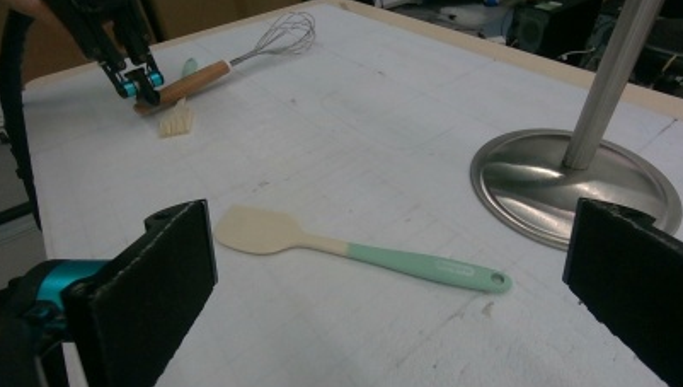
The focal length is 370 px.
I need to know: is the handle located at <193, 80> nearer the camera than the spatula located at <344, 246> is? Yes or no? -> no
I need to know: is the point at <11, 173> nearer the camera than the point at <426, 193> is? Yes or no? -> no
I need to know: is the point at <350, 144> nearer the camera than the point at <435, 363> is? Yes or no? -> no
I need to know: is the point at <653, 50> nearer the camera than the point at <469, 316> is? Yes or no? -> no
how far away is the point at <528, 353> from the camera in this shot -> Somewhere near 194 mm.
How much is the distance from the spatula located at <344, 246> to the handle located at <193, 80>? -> Roughly 305 mm.
